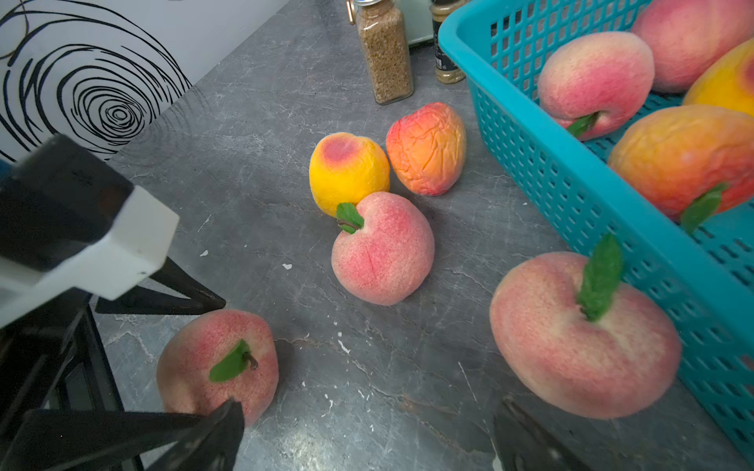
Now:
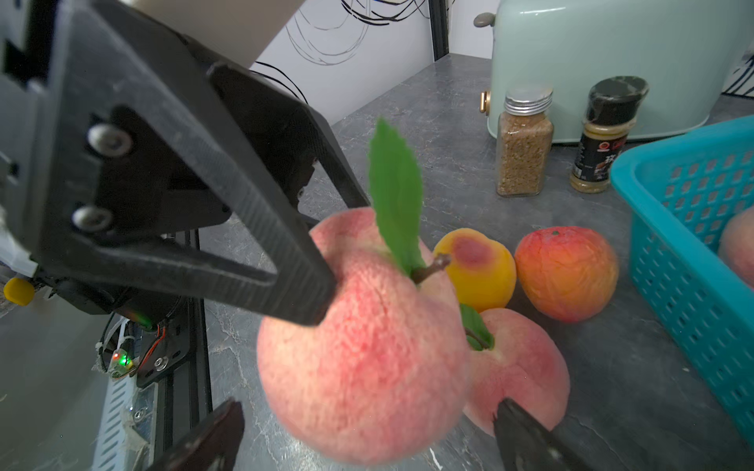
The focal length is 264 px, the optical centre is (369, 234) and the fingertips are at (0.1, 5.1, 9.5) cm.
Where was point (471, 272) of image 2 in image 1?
[341, 168]
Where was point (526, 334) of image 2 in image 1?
[385, 203]
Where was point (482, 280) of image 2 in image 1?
[352, 173]
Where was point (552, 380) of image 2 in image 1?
[410, 233]
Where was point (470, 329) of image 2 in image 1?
[343, 218]
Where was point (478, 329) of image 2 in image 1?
[350, 216]
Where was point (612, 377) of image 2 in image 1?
[475, 228]
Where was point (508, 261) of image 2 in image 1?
[375, 151]
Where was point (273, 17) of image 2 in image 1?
out of view
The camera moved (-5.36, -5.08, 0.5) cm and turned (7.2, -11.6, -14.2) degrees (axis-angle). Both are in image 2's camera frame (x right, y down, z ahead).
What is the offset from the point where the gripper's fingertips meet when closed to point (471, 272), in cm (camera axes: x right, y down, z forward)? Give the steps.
Same point in image 1: (341, 168)
Lens distortion: small, but non-square pixels can throw off triangulation
Depth by eye ≈ 21.7 cm
Right of the camera ≈ 8.5 cm
Down from the camera ≈ 2.9 cm
Offset = (right, down, depth) − fingertips = (8.5, 2.9, 21.7) − (0.1, 5.1, 9.5) = (8.4, -2.2, 12.2) cm
Between the fingers? no
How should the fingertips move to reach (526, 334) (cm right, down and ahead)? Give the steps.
Same point in image 1: (385, 203)
Lens distortion: small, but non-square pixels can throw off triangulation
Depth by eye ≈ 17.4 cm
Right of the camera ≈ 10.4 cm
Down from the camera ≈ 6.2 cm
Offset = (right, down, depth) − fingertips = (10.4, 6.2, 17.4) − (0.1, 5.1, 9.5) = (10.3, 1.1, 7.9) cm
Between the fingers? no
